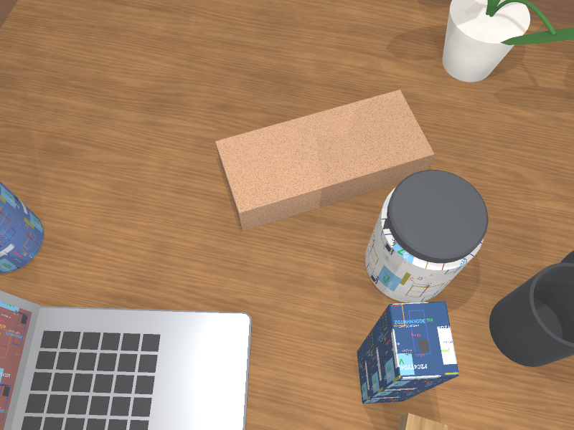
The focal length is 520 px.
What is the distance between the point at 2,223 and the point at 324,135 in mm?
320

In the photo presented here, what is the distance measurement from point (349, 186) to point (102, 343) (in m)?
0.29

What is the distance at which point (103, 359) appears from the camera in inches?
18.84

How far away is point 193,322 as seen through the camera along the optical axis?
0.49 m

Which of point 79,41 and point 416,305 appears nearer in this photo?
point 416,305

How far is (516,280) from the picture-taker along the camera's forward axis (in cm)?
52.5

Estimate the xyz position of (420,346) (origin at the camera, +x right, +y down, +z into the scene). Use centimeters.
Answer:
(8.4, 8.3, 32.5)

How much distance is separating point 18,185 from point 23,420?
252mm

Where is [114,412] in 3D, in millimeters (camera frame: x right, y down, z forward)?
(-154, 176, 459)

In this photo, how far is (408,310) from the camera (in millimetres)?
335

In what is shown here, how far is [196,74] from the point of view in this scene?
636 millimetres

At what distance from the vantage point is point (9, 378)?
457mm

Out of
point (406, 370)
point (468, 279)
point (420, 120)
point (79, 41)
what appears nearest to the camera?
point (406, 370)

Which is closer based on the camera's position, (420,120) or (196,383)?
(196,383)

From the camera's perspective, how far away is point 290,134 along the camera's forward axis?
21.40 inches

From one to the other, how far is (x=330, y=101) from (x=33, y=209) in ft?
1.17

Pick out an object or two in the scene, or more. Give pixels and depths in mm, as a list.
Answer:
- box [407,352]: 323 mm
- jar [425,235]: 410 mm

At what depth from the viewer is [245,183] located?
519mm
